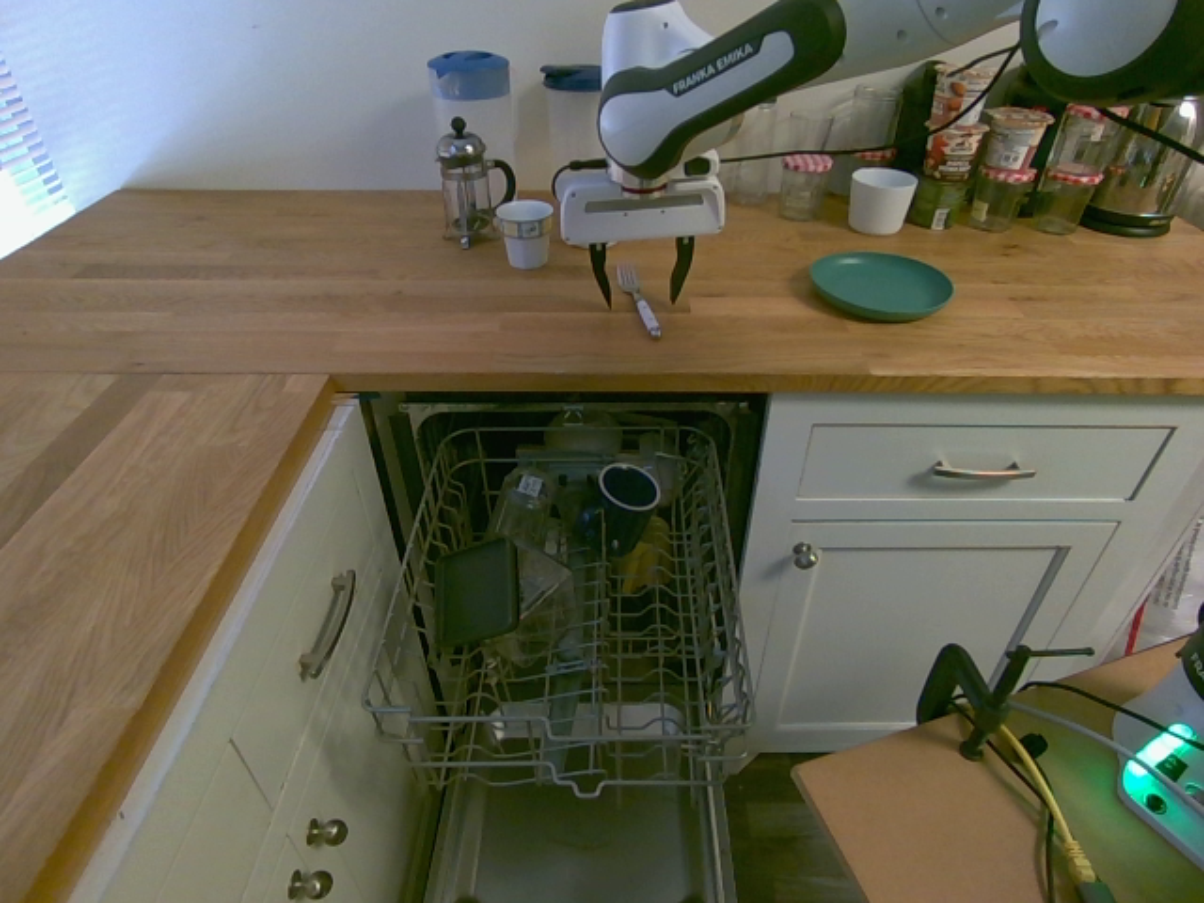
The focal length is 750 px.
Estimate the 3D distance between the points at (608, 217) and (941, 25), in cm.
42.5
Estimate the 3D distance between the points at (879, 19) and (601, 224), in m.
0.40
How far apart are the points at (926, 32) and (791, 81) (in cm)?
9.9
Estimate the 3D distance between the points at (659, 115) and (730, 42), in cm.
8.9
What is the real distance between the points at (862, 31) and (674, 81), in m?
0.16
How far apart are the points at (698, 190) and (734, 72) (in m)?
0.27
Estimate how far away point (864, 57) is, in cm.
57.3
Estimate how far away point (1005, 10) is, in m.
0.52
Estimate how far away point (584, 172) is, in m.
0.87
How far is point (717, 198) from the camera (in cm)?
87.9
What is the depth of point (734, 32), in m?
0.60
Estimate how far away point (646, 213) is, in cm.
89.1
